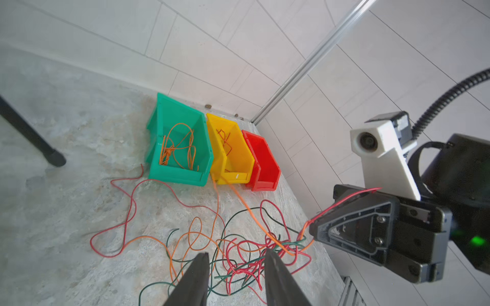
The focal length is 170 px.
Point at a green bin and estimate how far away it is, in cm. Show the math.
Location: (172, 113)
Endpoints: (174, 182), (184, 105)
Size in pixels = √((184 − 174)² + (182 − 105)²) = 78 px
True size ≈ 18.0 cm
Distance = focal length × true size ÷ size in pixels = 170 × 18.0 ÷ 78 = 39.2 cm
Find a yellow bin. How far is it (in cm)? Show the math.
Location: (233, 160)
Endpoints: (228, 120), (233, 183)
Size in pixels = √((233 − 228)² + (183 − 120)²) = 63 px
True size ≈ 18.3 cm
Distance = focal length × true size ÷ size in pixels = 170 × 18.3 ÷ 63 = 49.4 cm
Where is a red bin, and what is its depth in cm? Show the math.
Location: (266, 172)
Endpoints: (260, 136), (264, 190)
Size in pixels = √((264 − 260)² + (190 − 136)²) = 54 px
True size ≈ 18.1 cm
Distance = focal length × true size ÷ size in pixels = 170 × 18.1 ÷ 54 = 57.0 cm
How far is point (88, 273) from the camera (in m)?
0.217
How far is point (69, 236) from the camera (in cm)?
22.4
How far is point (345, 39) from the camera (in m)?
0.621
